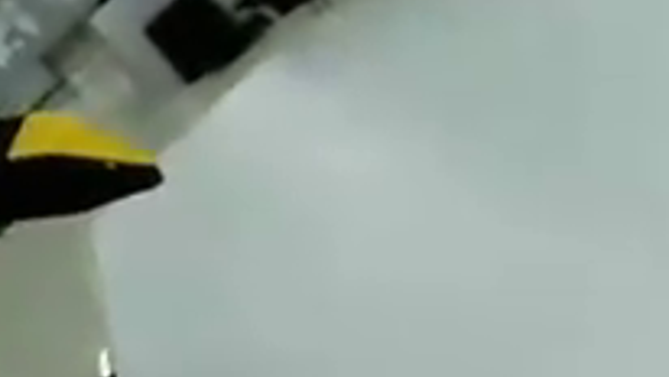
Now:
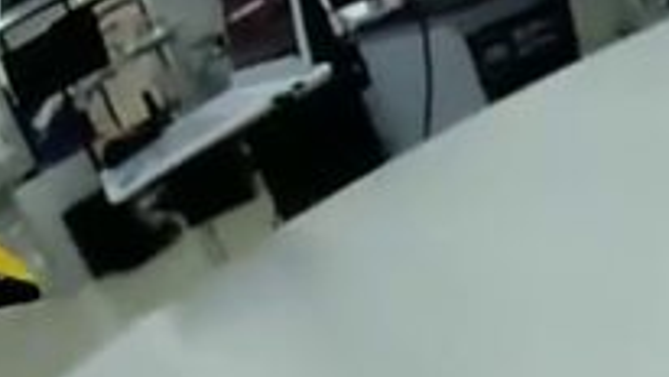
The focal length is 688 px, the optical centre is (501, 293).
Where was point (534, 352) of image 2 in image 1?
out of view
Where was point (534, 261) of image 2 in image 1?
out of view
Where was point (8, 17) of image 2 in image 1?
out of view
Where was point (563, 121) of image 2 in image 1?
out of view
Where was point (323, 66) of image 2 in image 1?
out of view
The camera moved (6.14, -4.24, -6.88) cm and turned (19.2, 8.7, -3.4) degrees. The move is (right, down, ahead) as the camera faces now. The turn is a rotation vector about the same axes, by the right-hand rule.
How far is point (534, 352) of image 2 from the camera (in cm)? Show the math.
Same point in image 1: out of view, so can't triangulate
Depth ≈ 34.1 cm
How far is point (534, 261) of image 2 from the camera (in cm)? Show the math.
Same point in image 1: out of view, so can't triangulate
Depth ≈ 42.2 cm
